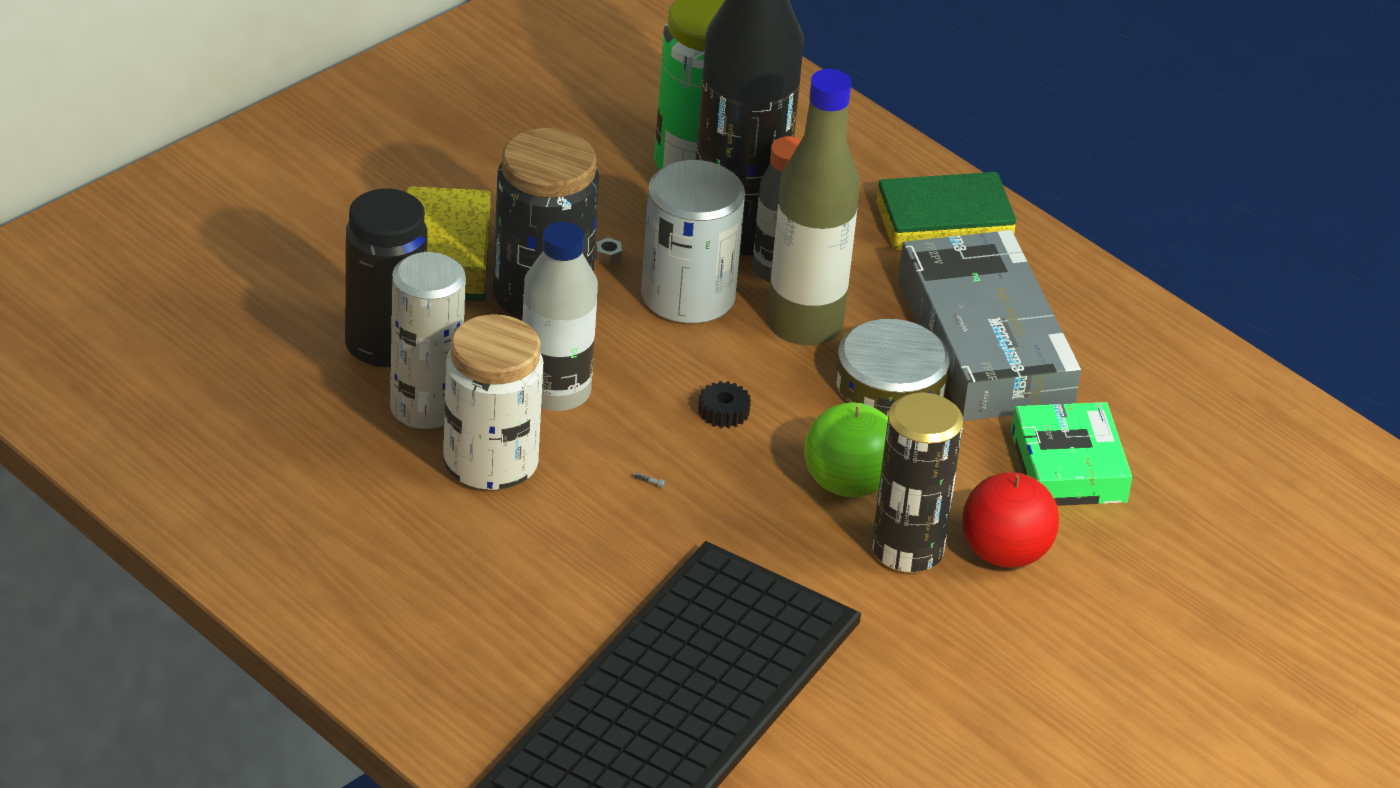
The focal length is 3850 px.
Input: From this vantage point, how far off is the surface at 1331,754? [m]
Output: Depth: 2.68 m.
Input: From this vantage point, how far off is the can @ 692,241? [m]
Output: Depth: 2.93 m.
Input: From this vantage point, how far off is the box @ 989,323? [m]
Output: Depth: 2.95 m.
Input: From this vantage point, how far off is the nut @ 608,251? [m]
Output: Depth: 3.04 m.
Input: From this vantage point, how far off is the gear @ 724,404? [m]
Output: Depth: 2.90 m.
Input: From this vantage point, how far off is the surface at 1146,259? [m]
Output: Depth: 4.54 m.
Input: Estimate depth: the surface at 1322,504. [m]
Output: It's 2.88 m away.
